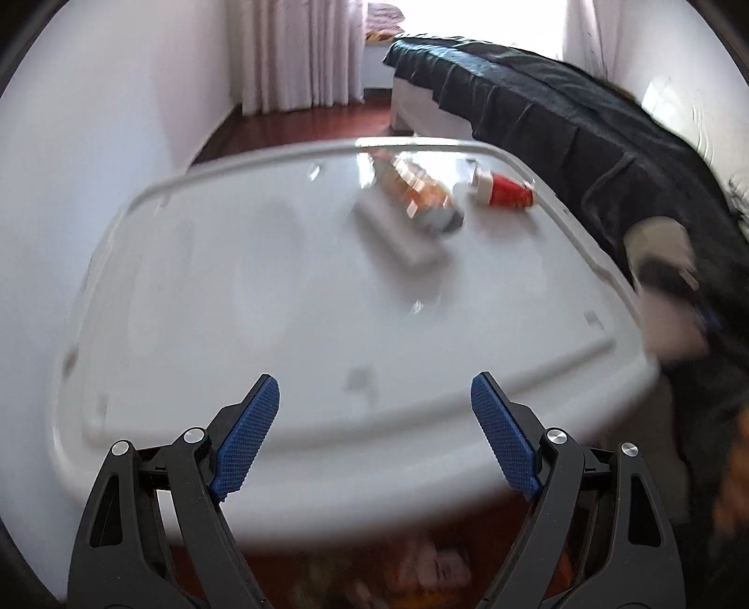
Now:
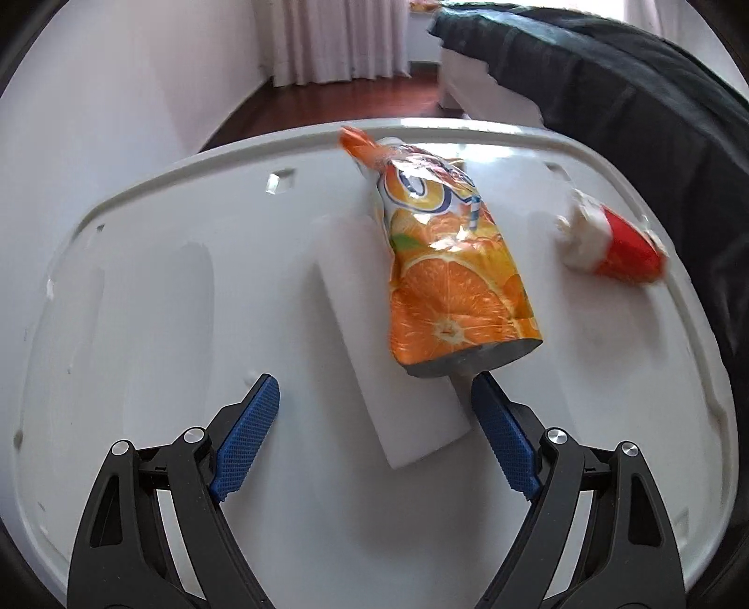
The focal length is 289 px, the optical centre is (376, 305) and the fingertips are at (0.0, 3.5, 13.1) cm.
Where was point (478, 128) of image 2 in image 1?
[425, 142]
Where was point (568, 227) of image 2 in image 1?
[473, 185]
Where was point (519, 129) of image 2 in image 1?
[456, 142]
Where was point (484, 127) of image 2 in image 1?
[430, 141]
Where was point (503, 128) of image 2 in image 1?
[444, 141]
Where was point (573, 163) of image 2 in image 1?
[488, 158]
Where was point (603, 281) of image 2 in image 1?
[498, 209]
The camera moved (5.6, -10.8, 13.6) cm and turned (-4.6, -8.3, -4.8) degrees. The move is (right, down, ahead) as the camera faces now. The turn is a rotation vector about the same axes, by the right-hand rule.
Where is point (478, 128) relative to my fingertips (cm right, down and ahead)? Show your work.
In image 1: (425, 142)
Lens distortion: too large to triangulate
Depth by eye ~ 21.4 cm
Right of the camera ~ 9.2 cm
Down from the camera ~ -16.1 cm
Offset = (right, down, depth) - fingertips = (9.2, -16.1, 21.4) - (0.0, 3.5, 13.1) = (9.2, -19.6, 8.3) cm
Between the fingers? no
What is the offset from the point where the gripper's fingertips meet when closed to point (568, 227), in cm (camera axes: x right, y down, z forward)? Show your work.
In image 1: (473, 185)
Lens distortion: too large to triangulate
Depth by eye ~ 13.9 cm
Right of the camera ~ 11.3 cm
Down from the camera ~ -4.6 cm
Offset = (right, down, depth) - fingertips = (11.3, -4.6, 13.9) - (0.0, 3.5, 13.1) = (11.3, -8.1, 0.8) cm
Between the fingers? no
